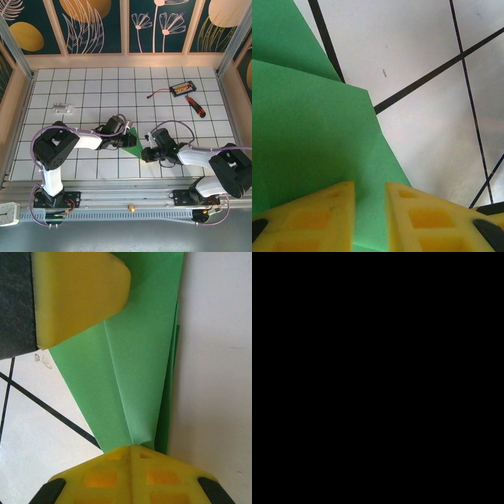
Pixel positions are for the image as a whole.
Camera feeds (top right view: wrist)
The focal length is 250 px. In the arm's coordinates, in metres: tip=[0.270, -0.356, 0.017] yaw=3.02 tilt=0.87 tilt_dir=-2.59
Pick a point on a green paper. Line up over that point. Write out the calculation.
Green paper: at (260, 109)
Going straight down, the gripper lands at: (362, 191)
Gap right in the image ≈ -0.041 m
Gap up in the image ≈ 0.031 m
Image right, in the arm's axes = (cos(yaw), sin(yaw)) = (cos(3.02), sin(3.02)) = (-0.993, 0.121)
Image up, in the arm's axes = (-sin(yaw), cos(yaw)) = (-0.121, -0.993)
Move = gap right * image right + gap up * image up = -0.041 * (-0.993, 0.121) + 0.031 * (-0.121, -0.993) = (0.037, -0.036) m
Target = tip + move = (0.270, -0.356) + (0.037, -0.036) = (0.307, -0.392) m
Length of the move = sqrt(0.037^2 + (-0.036)^2) = 0.052 m
Lined up before moving (within 0.02 m)? 0.052 >= 0.02, so no
